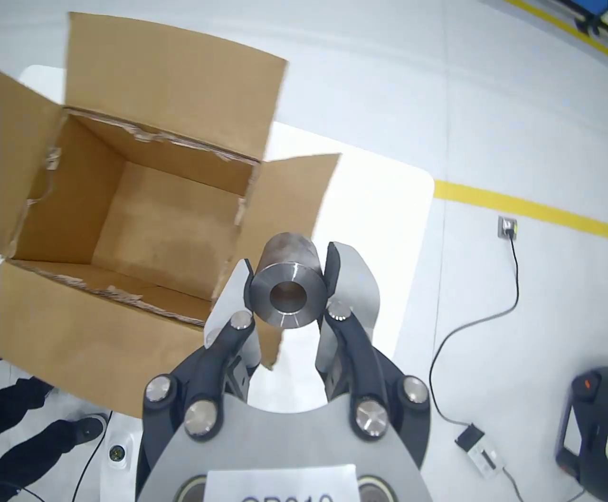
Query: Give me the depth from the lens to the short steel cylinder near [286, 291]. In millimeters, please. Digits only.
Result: 110
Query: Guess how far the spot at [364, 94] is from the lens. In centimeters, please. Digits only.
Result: 115.9
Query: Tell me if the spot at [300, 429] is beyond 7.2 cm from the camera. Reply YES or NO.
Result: NO
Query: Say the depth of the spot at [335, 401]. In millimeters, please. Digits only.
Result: 63
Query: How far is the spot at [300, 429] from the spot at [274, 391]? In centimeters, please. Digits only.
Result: 44.2
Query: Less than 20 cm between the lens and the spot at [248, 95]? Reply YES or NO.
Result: NO
